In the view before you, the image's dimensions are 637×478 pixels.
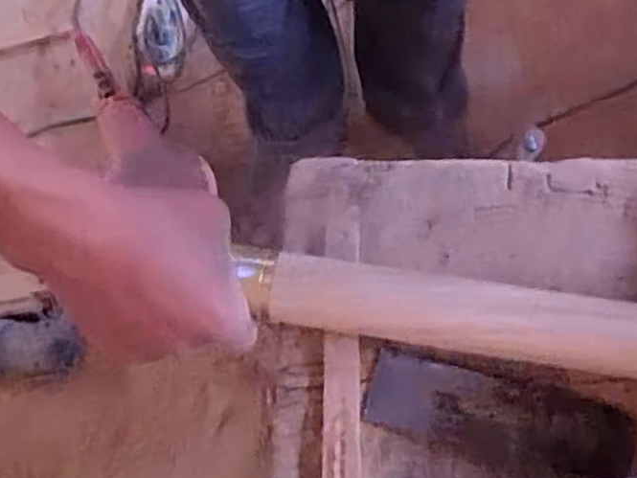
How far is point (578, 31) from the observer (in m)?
1.271

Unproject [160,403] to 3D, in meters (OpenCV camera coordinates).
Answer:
(-0.247, 0.260, 1.113)

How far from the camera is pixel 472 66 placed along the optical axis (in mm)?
1234

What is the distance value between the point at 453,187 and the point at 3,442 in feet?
3.168

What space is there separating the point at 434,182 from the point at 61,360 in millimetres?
833

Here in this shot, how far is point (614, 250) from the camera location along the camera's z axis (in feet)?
1.417

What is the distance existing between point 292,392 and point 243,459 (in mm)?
684

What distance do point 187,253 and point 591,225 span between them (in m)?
0.257

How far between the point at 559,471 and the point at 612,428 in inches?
1.62

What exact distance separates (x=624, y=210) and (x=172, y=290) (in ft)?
0.957

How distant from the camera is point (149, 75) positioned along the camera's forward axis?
4.034 feet

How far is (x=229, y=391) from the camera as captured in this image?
1.095 metres

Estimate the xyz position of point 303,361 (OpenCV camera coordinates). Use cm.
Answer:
(-0.9, 7.5, 42.6)

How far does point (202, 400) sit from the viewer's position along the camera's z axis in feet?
3.603

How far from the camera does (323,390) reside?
417 mm

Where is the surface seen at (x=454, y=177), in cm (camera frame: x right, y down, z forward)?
(9.1, -4.1, 45.5)

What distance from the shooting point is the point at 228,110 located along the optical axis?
4.000ft

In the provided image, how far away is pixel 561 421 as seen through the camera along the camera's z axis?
40.7 centimetres
